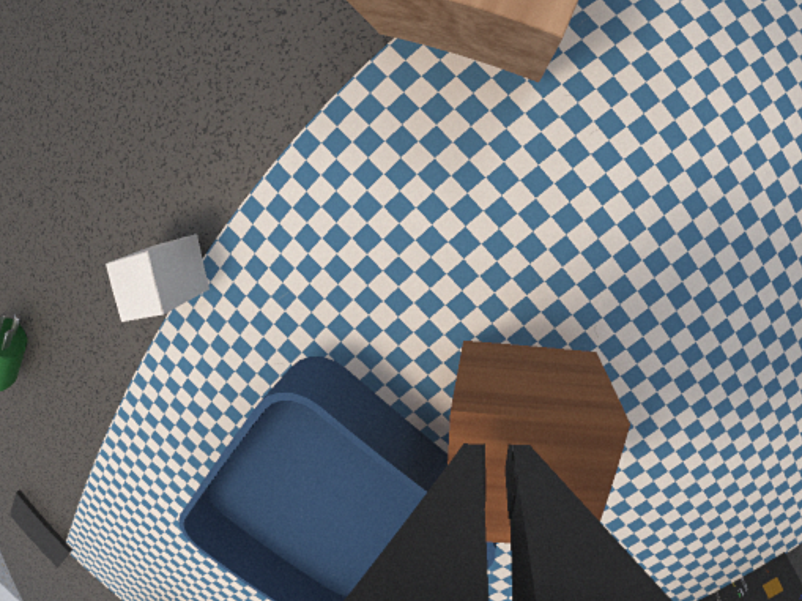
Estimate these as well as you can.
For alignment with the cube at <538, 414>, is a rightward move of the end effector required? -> yes
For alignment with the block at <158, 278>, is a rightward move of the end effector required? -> no
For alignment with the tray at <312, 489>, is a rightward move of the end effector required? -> no
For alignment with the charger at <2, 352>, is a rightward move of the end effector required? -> no
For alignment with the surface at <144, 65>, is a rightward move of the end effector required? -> no
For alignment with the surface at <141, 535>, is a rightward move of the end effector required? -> no
